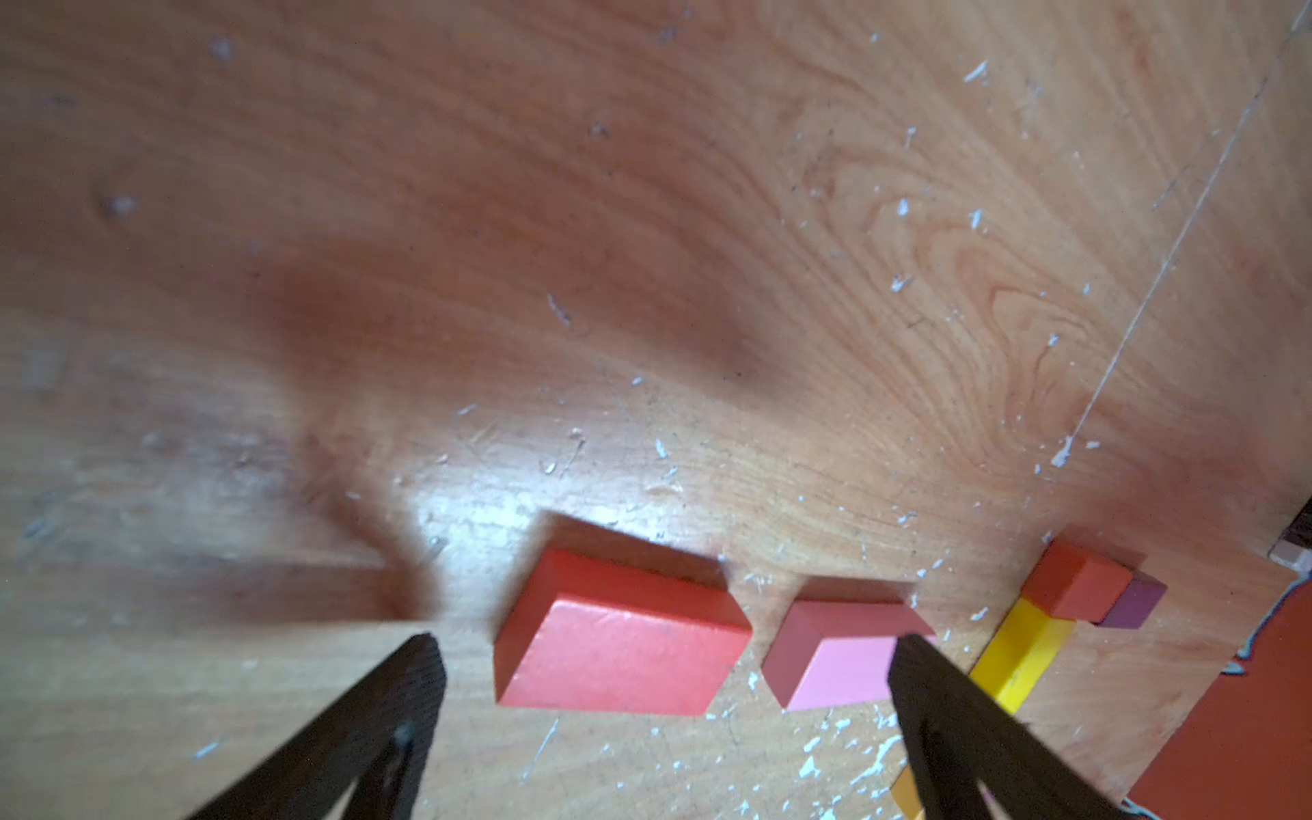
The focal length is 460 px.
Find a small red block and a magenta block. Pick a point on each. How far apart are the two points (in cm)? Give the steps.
Small red block: at (1077, 582), depth ≈ 20.1 cm
Magenta block: at (831, 653), depth ≈ 14.1 cm
Gap in the image plane ≈ 13.0 cm
Depth gap = 20.1 − 14.1 = 6.0 cm
Straight-line distance = √(gap in the image plane² + depth gap²) = √(13.0² + 6.0²) = 14.3 cm
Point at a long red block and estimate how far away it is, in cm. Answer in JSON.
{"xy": [617, 639], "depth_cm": 10.5}
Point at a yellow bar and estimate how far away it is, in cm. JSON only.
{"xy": [1032, 636], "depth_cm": 20.9}
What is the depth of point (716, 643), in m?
0.12
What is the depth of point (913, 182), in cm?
11.2
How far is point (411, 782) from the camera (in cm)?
8.6
